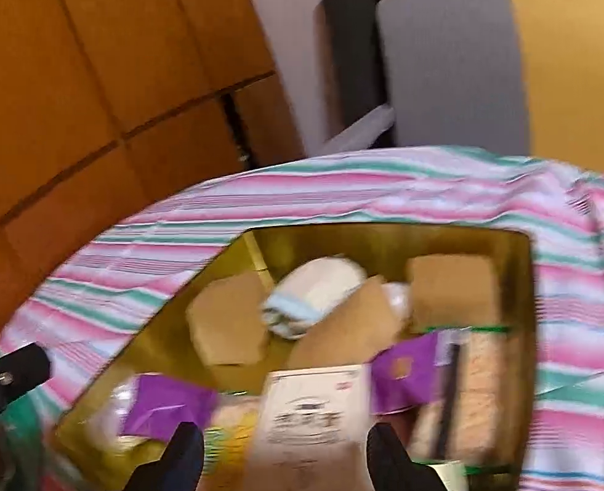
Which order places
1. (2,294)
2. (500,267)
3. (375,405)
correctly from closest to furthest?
(375,405), (500,267), (2,294)

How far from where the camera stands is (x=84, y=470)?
0.607 ft

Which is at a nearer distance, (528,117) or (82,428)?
(82,428)

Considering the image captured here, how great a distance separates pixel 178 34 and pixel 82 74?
35.2cm

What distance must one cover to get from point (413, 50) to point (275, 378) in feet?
3.213

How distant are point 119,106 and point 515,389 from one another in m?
0.968

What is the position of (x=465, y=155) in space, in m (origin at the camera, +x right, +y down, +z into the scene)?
(0.223, -0.133, 0.479)

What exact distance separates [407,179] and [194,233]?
1.023ft

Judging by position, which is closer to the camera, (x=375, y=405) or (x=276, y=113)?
(x=375, y=405)

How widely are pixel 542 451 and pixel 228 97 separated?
121.4 cm

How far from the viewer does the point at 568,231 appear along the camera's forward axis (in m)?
0.300

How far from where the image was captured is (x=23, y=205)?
24.90 inches

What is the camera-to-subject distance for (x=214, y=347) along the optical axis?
0.278 meters

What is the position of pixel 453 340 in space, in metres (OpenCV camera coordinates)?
(0.094, 0.055, 0.213)

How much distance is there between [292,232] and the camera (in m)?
0.357

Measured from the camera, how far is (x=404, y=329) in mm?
240

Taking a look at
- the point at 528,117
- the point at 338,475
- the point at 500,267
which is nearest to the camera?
the point at 338,475

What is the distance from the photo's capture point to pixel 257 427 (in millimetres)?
157

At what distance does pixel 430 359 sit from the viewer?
19.8 cm

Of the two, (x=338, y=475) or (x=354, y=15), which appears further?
(x=354, y=15)

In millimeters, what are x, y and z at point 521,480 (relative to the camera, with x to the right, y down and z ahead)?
(86, 82, 104)

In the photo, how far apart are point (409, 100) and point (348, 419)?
96.6 cm

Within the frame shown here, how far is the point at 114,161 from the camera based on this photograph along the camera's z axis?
2.718 feet
